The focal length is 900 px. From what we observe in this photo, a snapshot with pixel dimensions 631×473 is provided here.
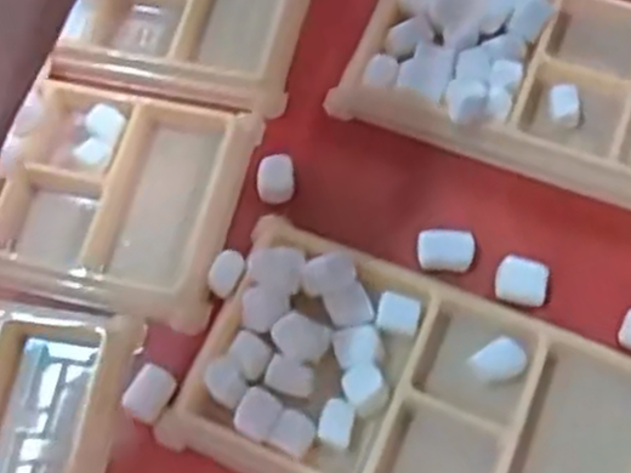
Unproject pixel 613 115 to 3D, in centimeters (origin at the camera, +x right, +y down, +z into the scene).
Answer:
(10.2, -4.1, 30.8)

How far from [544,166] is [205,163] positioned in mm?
115

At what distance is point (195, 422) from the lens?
0.264 m

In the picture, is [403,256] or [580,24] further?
[580,24]

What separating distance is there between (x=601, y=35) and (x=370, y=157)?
0.099 m

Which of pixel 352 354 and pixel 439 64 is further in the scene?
pixel 439 64

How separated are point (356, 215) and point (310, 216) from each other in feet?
0.050

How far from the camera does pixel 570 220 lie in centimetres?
30.2

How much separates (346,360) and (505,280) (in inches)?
2.21

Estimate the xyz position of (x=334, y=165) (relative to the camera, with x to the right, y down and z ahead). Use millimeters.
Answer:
(6, -24, 305)

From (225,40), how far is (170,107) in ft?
0.182

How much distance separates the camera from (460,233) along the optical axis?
0.288 meters

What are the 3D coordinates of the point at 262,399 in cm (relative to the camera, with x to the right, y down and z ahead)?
(-1.6, 4.8, 26.6)

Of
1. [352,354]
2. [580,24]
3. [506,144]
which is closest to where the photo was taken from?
[352,354]

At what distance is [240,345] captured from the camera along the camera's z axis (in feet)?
0.896

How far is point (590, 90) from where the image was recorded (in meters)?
0.309

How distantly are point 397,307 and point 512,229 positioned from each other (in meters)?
0.051

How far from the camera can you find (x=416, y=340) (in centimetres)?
27.3

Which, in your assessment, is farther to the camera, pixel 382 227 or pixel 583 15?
pixel 583 15

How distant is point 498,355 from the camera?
269 mm

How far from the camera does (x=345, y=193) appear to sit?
30.1cm

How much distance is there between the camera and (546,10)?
31.4 cm

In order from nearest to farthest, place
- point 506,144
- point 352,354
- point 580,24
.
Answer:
point 352,354 → point 506,144 → point 580,24
